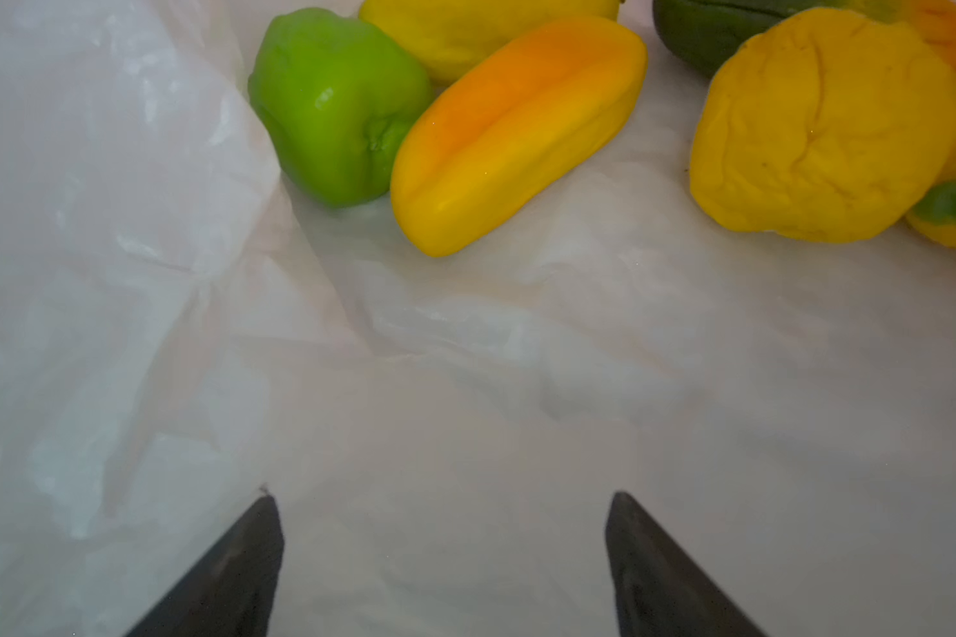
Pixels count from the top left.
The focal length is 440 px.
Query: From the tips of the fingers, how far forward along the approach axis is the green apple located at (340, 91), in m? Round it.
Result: about 0.11m
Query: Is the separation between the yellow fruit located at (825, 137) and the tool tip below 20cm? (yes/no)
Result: yes
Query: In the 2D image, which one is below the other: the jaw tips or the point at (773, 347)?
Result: the jaw tips
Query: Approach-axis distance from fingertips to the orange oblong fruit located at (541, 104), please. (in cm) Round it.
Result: about 11cm
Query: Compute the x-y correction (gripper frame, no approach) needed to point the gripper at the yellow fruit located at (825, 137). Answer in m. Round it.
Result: right: 0.12m, up: 0.06m
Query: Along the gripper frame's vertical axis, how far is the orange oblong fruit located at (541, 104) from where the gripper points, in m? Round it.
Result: up: 0.07m
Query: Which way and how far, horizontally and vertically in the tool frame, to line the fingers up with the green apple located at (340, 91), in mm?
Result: left: 36mm, up: 70mm
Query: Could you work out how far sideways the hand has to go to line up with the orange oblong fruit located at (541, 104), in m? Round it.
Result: right: 0.04m
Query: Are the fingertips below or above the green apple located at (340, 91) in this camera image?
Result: below
